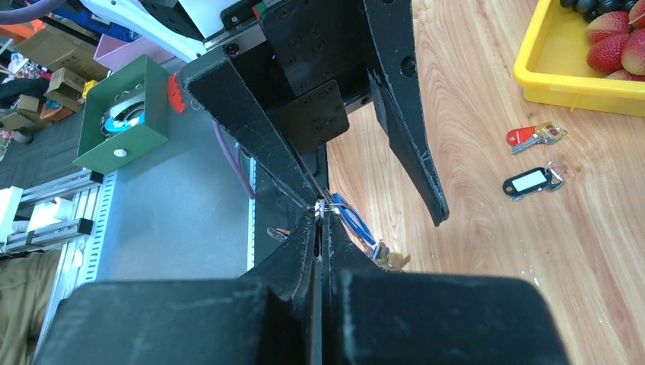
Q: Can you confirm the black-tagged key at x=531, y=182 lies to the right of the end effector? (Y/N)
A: Y
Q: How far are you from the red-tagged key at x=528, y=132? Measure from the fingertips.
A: Something like 335 mm.
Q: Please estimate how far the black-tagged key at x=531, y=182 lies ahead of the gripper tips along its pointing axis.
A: That'd be 141 mm.
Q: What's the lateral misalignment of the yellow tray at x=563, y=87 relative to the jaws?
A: 244 mm to the right, roughly.
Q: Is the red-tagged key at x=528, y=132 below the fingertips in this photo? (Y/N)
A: N.
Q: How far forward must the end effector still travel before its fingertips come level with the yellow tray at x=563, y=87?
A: Something like 192 mm.
